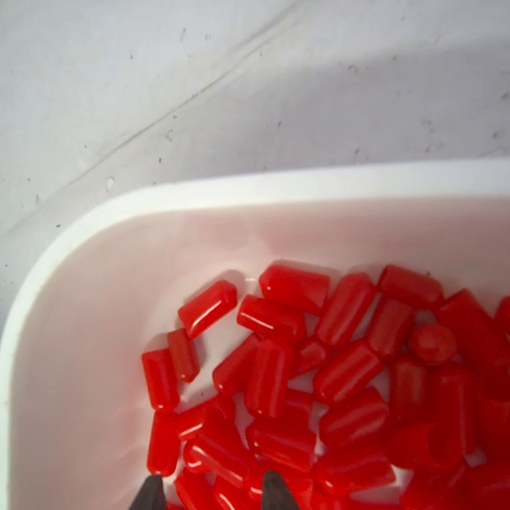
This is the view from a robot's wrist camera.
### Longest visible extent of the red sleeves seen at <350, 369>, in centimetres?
about 2.3 centimetres

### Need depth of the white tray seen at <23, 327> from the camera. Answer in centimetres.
about 8.6 centimetres

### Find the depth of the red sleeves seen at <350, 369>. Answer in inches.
about 4.4 inches

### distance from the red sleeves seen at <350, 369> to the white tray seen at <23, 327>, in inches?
about 3.8 inches

